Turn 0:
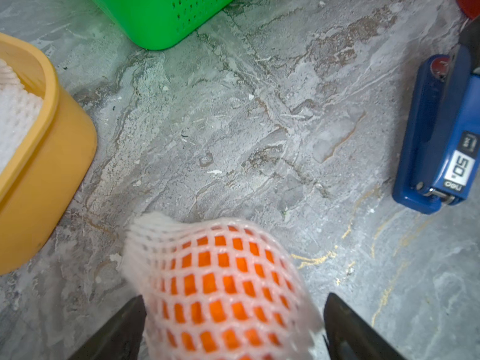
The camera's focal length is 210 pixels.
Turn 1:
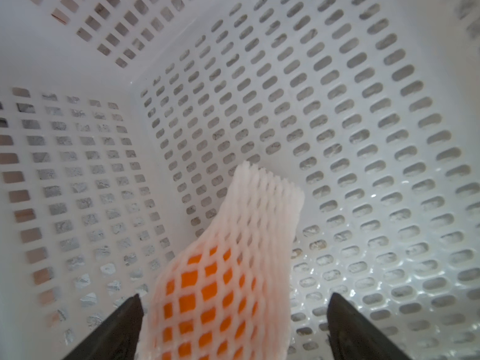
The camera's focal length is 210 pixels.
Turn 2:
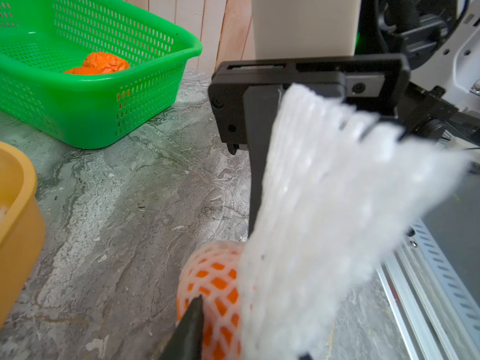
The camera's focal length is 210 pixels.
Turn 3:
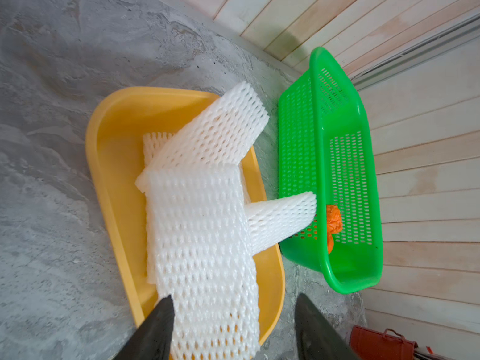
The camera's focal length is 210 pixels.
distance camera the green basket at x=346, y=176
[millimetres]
About 487 millimetres
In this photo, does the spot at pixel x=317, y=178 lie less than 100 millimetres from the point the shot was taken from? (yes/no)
No
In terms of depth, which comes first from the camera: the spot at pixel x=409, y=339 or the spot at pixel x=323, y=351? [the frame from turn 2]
The spot at pixel x=323, y=351
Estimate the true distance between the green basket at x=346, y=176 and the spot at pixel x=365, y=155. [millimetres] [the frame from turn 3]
About 56 millimetres
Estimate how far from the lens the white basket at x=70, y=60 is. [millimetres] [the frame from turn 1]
About 143 millimetres
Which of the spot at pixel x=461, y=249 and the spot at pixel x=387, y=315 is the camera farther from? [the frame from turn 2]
The spot at pixel x=461, y=249
